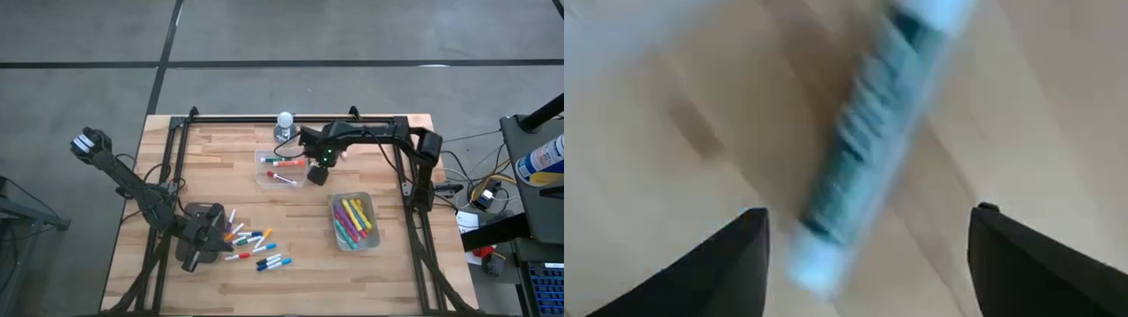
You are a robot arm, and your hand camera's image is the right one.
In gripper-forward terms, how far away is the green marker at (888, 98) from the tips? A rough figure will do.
About 34 millimetres along the axis.
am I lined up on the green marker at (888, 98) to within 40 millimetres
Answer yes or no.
yes
